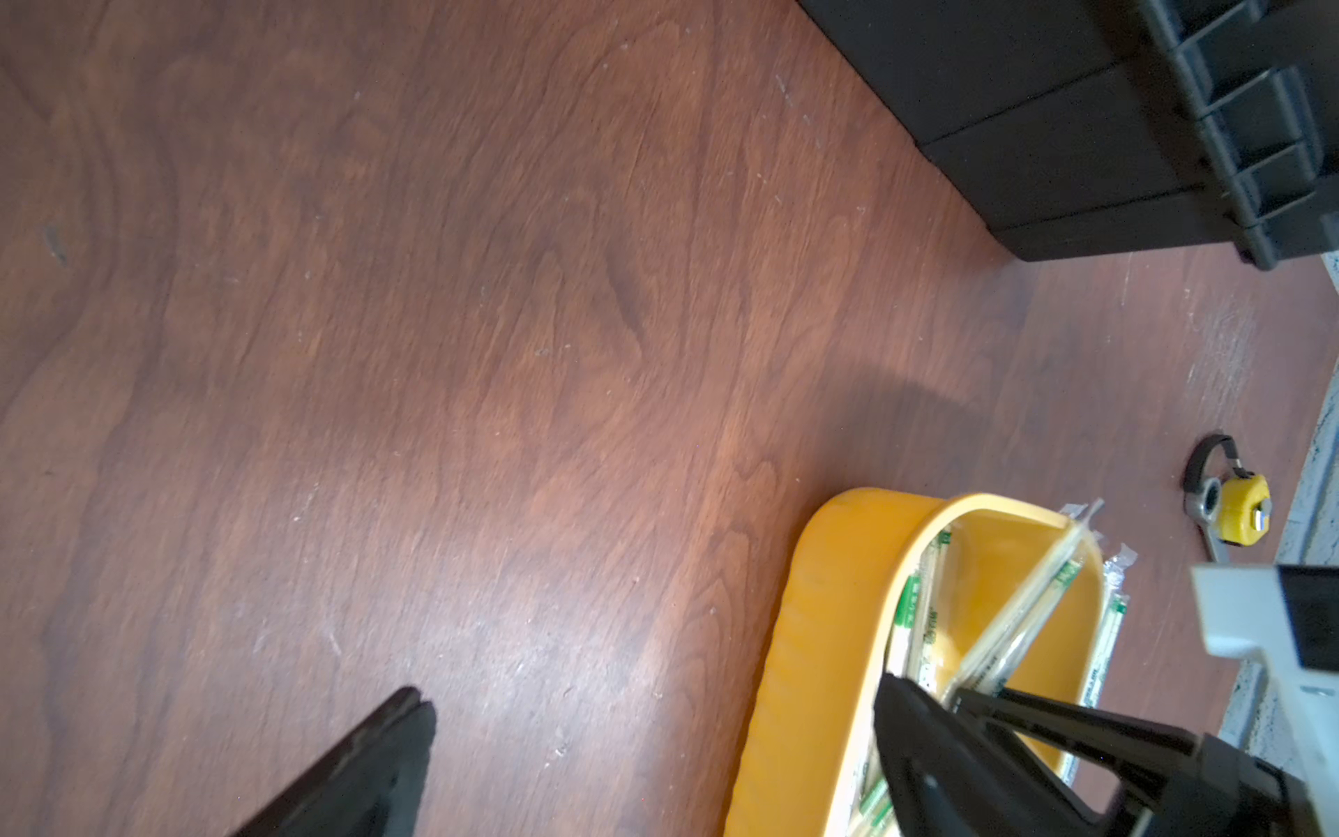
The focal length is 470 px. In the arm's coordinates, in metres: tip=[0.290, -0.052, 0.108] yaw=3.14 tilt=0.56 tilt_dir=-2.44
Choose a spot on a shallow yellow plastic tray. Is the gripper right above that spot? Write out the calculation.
Shallow yellow plastic tray: at (867, 536)
Going straight down, the gripper lands at: (554, 537)
Error right in the image ≈ 0.129 m
Error up in the image ≈ -0.009 m
Image right, in the arm's axes = (cos(yaw), sin(yaw)) = (cos(3.14), sin(3.14)) = (-1.000, 0.002)
Image up, in the arm's axes = (-sin(yaw), cos(yaw)) = (-0.002, -1.000)
Move = error right × image right + error up × image up = 0.129 × (-1.000, 0.002) + (-0.009) × (-0.002, -1.000) = (-0.129, 0.009) m
Target = tip + move = (0.290, -0.052) + (-0.129, 0.009) = (0.161, -0.043) m
Length of the move = √((-0.129)² + 0.009²) = 0.129 m
Lined up (within 0.02 m)? 0.129 ≥ 0.02, so no
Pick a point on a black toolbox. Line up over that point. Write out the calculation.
Black toolbox: at (1123, 126)
Going straight down, the gripper lands at: (554, 537)
Error right in the image ≈ 0.197 m
Error up in the image ≈ 0.142 m
Image right, in the arm's axes = (cos(yaw), sin(yaw)) = (cos(3.14), sin(3.14)) = (-1.000, 0.002)
Image up, in the arm's axes = (-sin(yaw), cos(yaw)) = (-0.002, -1.000)
Move = error right × image right + error up × image up = 0.197 × (-1.000, 0.002) + 0.142 × (-0.002, -1.000) = (-0.197, -0.142) m
Target = tip + move = (0.290, -0.052) + (-0.197, -0.142) = (0.093, -0.194) m
Length of the move = √((-0.197)² + (-0.142)²) = 0.243 m
Lined up already (within 0.02 m)? 0.243 ≥ 0.02, so no
